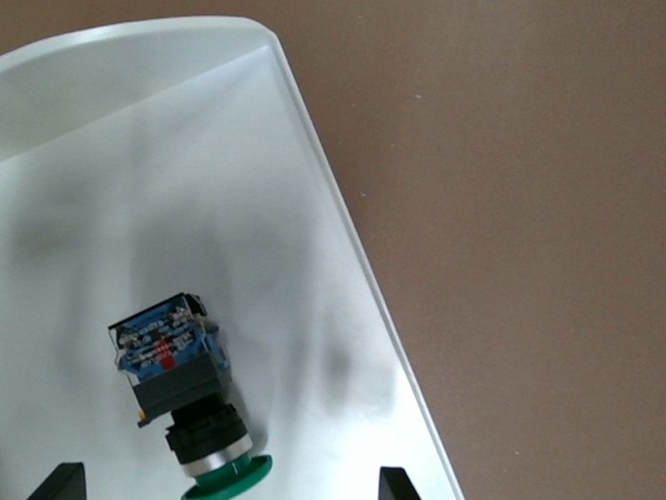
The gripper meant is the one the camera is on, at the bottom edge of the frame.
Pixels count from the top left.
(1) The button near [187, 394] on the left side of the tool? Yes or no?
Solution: Yes
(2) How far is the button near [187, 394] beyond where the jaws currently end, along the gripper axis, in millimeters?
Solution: 25 millimeters
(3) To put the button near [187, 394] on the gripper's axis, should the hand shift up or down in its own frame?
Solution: Up
